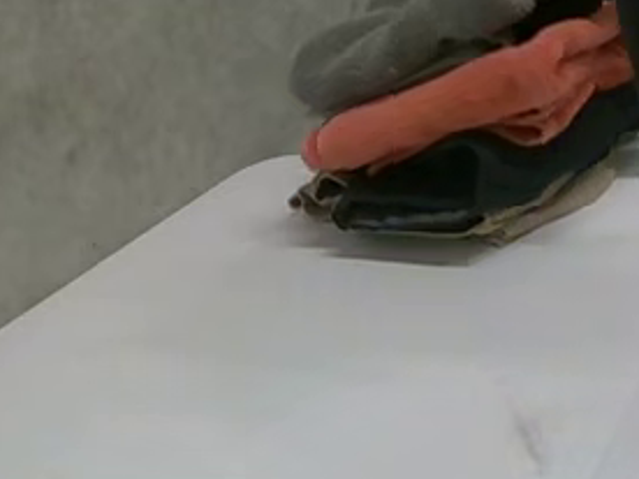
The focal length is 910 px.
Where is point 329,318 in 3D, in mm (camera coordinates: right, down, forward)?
(6, 52, 624)

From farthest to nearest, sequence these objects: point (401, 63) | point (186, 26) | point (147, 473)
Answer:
point (186, 26) → point (401, 63) → point (147, 473)

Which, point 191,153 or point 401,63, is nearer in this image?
point 401,63

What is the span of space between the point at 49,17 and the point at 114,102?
108mm

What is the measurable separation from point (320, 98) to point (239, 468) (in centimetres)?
28.5

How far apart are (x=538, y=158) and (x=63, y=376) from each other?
36.7 centimetres

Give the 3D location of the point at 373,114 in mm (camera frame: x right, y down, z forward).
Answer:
(37, -87, 629)

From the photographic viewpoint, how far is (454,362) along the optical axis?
531 mm

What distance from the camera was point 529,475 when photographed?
428 millimetres

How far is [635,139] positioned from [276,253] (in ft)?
0.999

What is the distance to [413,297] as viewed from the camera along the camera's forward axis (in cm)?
61.6

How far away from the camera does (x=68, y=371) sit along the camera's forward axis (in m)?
0.665

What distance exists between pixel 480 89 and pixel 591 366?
18.7 cm

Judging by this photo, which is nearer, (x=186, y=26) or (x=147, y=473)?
(x=147, y=473)

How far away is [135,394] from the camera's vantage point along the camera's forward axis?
599 millimetres

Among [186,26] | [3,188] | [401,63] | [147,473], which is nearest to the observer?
[147,473]

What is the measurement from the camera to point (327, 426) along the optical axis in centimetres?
50.6

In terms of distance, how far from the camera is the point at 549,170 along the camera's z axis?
0.621 m

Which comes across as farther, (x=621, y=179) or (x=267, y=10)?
(x=267, y=10)

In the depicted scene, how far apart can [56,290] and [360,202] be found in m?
0.329

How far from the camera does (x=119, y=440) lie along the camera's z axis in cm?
55.2

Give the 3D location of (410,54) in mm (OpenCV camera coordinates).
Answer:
(60, -124, 606)

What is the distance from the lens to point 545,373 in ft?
1.637
